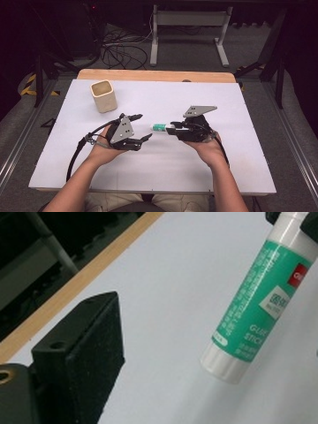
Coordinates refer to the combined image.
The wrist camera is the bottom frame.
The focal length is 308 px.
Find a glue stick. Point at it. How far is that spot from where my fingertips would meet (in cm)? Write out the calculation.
Where the fingertips would meet: at (212, 313), depth: about 10.8 cm
Glue stick: at (260, 299), depth: about 14.8 cm
Ahead = object depth - fingertip depth = 14.8 - 10.8 = 4.0 cm
Right of the fingertips: about 2.5 cm
Down from the fingertips: about -0.9 cm
Straight-line distance = sqrt(ahead^2 + right^2 + down^2) = sqrt(4.0^2 + 2.5^2 + (-0.9)^2) = 4.8 cm
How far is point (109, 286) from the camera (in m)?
0.408
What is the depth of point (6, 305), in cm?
154.9
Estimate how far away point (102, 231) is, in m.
2.370
